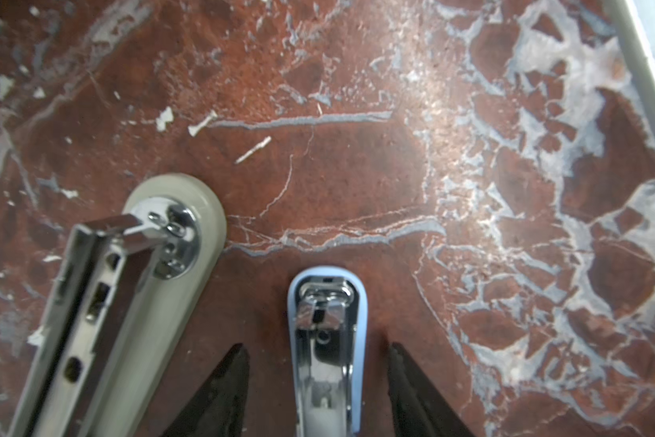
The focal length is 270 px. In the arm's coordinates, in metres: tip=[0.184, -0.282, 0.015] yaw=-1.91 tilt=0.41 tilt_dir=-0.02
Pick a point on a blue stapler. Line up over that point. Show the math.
Blue stapler: at (324, 380)
Where the gripper would land: (316, 359)
Offset right in the image ≈ 0.004 m
Offset up in the image ≈ -0.002 m
Image right, in the arm's axes = (cos(yaw), sin(yaw)) = (cos(-1.91), sin(-1.91)) = (-0.333, -0.943)
Image up, in the arm's axes = (-sin(yaw), cos(yaw)) = (0.943, -0.333)
Move = offset right * image right + offset up * image up = 0.004 * (-0.333, -0.943) + (-0.002) * (0.943, -0.333) = (-0.003, -0.003) m
Target = tip + move = (0.184, -0.282) + (-0.003, -0.003) = (0.181, -0.285) m
Distance to move = sqrt((-0.003)^2 + (-0.003)^2) = 0.004 m
Lined up before moving (within 0.02 m)? 0.004 < 0.02, so yes
